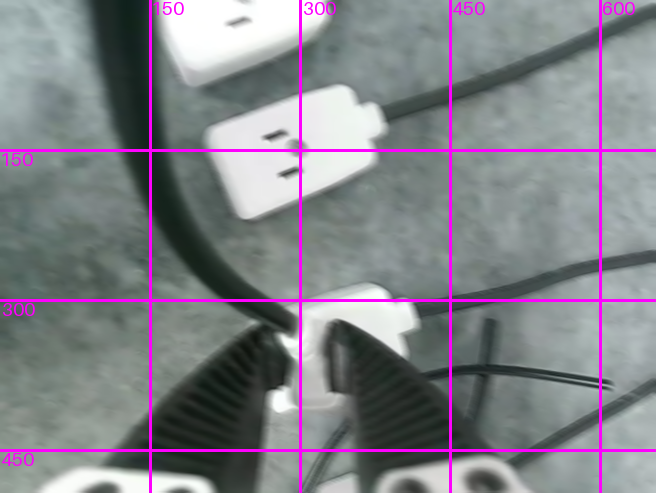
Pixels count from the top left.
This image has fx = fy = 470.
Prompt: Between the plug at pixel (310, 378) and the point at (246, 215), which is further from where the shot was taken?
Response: The point at (246, 215).

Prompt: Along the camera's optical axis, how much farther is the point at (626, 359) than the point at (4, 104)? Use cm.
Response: 4.9 centimeters.

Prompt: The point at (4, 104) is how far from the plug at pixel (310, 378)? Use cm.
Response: 13.1 centimeters.

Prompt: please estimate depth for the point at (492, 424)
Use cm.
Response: 19.2 centimeters.

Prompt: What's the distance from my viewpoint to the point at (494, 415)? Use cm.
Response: 19.2 centimeters.

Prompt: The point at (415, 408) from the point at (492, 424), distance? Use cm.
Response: 11.8 centimeters.

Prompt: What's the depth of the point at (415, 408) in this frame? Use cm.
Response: 9.3 centimeters.

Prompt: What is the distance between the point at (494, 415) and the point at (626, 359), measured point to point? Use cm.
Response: 6.5 centimeters.

